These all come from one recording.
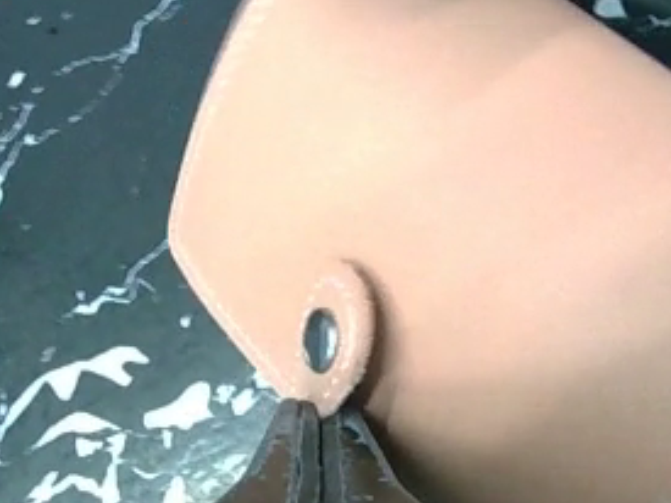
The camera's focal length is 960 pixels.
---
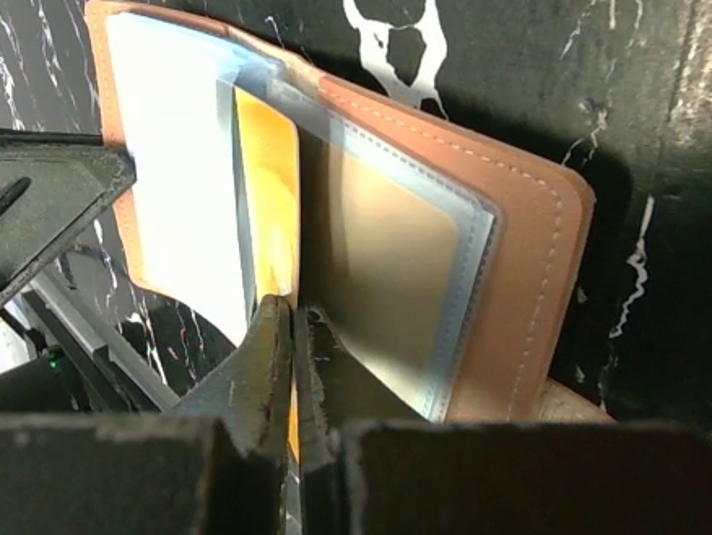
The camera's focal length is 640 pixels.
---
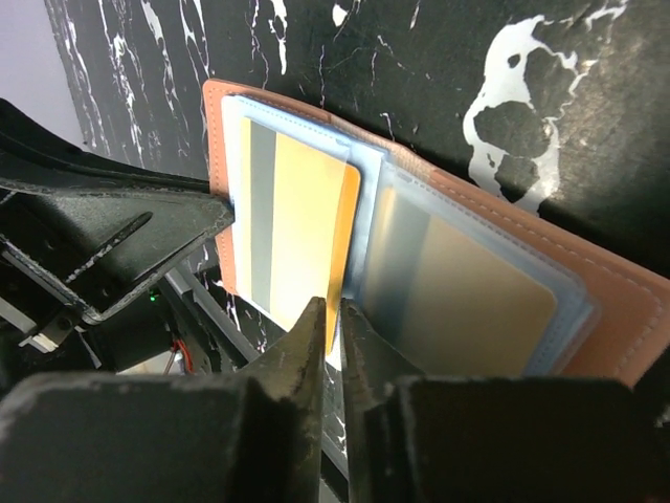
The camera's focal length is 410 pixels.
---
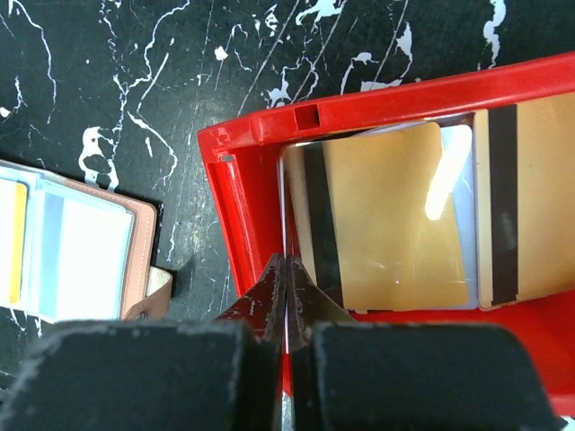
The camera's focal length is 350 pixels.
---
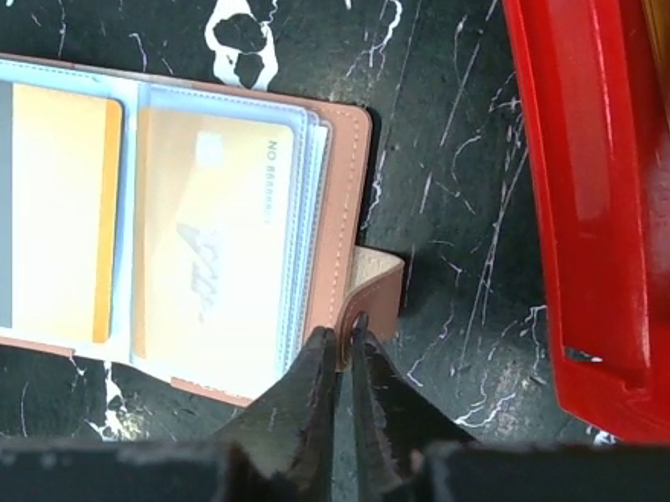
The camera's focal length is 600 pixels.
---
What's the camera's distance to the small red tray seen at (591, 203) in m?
Looks like 0.124 meters.
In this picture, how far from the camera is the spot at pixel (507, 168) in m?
Depth: 0.166 meters.
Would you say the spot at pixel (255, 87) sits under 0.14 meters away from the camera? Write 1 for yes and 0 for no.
0
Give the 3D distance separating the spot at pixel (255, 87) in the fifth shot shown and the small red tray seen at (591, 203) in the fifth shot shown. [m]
Best guess: 0.107 meters.
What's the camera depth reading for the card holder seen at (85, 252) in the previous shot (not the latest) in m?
Somewhere near 0.214 meters.
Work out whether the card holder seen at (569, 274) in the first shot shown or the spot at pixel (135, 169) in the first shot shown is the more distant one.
Farther: the spot at pixel (135, 169) in the first shot shown
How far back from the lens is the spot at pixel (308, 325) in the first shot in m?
The spot at pixel (308, 325) in the first shot sits about 0.139 meters away.
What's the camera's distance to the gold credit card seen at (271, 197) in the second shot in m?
Somewhere near 0.144 meters.
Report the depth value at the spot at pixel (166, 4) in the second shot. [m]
The depth is 0.173 meters.
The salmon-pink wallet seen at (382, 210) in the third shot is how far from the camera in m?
Roughly 0.120 meters.
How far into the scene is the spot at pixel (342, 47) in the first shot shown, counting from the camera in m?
The depth is 0.140 meters.
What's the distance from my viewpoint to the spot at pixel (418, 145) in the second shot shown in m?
Roughly 0.111 meters from the viewpoint.
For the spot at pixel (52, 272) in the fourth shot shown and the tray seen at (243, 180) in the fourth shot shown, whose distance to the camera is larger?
The farther one is the spot at pixel (52, 272) in the fourth shot shown.
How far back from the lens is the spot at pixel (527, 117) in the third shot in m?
The camera is 0.086 meters from the spot at pixel (527, 117) in the third shot.
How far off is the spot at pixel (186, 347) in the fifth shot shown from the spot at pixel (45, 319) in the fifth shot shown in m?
Close to 0.053 meters.
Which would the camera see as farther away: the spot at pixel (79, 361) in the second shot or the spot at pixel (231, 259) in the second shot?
Probably the spot at pixel (79, 361) in the second shot.
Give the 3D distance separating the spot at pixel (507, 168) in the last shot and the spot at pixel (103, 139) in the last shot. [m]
My estimate is 0.124 meters.
